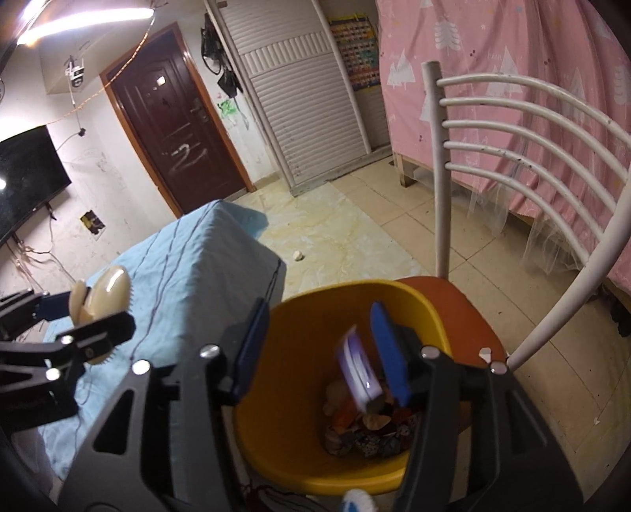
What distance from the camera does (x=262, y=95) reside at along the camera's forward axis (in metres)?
1.45

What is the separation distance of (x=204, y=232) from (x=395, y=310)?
242mm

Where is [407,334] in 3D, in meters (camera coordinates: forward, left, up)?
(0.089, -0.035, -0.034)

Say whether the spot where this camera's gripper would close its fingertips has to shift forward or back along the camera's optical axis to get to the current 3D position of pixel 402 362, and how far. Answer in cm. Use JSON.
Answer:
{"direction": "back", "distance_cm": 5.6}

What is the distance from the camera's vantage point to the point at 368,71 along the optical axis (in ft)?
5.24

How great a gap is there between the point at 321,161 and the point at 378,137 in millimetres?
583

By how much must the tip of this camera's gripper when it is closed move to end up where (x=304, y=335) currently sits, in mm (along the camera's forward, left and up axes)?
(191, 22, -84)

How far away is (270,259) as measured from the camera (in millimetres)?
378

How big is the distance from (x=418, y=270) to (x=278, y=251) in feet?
2.80

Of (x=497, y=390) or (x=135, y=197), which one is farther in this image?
(x=135, y=197)

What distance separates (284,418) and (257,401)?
66 mm

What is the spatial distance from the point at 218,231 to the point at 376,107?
202.8cm

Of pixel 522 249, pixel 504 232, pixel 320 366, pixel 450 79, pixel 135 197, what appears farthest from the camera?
pixel 135 197

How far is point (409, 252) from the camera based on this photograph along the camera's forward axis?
3.785ft

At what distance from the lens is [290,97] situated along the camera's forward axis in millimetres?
1529

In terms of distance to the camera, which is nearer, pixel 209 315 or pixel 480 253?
pixel 209 315

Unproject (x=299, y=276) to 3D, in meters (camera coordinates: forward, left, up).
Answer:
(1.282, 0.107, -0.150)

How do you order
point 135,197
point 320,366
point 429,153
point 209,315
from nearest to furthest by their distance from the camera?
point 209,315, point 320,366, point 429,153, point 135,197

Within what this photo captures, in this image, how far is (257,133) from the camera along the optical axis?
84.01 inches

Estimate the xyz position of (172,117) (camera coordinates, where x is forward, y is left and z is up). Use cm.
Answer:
(178.2, 142.7, 127.4)

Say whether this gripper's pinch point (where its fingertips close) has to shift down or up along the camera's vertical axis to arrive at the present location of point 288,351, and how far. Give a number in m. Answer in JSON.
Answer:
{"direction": "down", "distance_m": 0.108}

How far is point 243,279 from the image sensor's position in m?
0.28

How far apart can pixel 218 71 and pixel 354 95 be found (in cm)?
109.4

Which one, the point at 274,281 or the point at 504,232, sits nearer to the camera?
the point at 274,281

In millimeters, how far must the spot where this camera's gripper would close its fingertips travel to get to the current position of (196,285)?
129

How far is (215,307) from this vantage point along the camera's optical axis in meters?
0.21

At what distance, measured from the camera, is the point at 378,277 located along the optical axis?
1.11m
